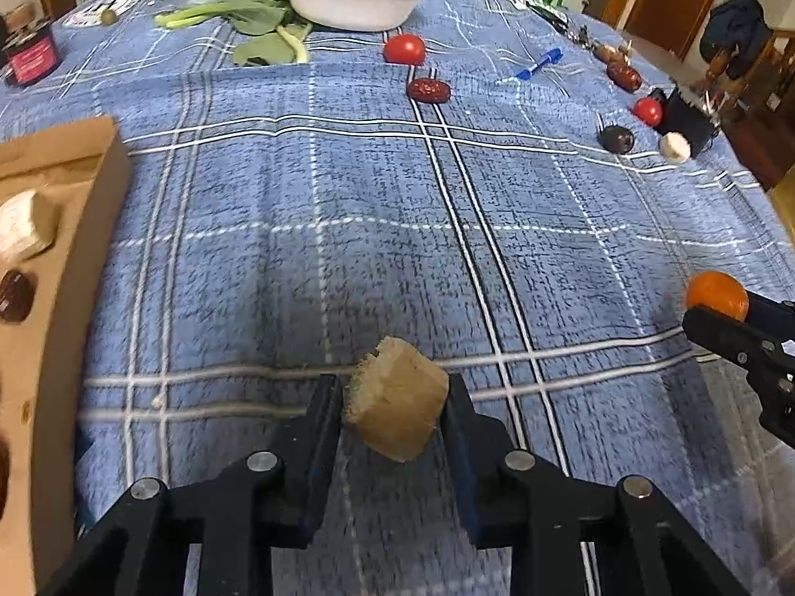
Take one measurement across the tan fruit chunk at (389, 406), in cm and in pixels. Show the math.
Actual size ~ 3.1 cm
Endpoints: (368, 446), (420, 352)
Apparent size = sqrt((420 - 368)**2 + (446 - 352)**2) = 107 px
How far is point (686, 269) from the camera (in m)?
0.207
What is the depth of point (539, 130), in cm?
25.8
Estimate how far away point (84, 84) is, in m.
0.233
